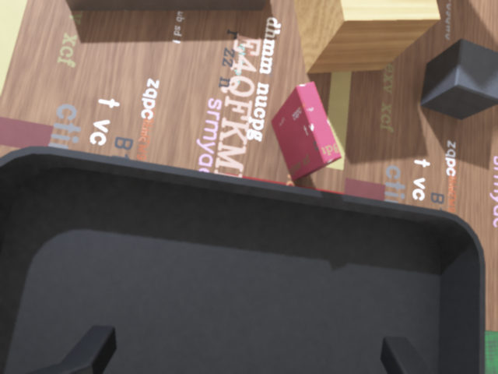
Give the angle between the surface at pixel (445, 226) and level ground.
Approximately 90 deg

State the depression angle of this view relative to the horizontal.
Approximately 76 deg

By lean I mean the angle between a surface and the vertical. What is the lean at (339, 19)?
Approximately 0 deg

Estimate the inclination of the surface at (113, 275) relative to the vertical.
Approximately 90 deg

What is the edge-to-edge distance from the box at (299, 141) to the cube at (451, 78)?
Approximately 9.5 cm

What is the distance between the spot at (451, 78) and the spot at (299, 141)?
Approximately 10.9 cm

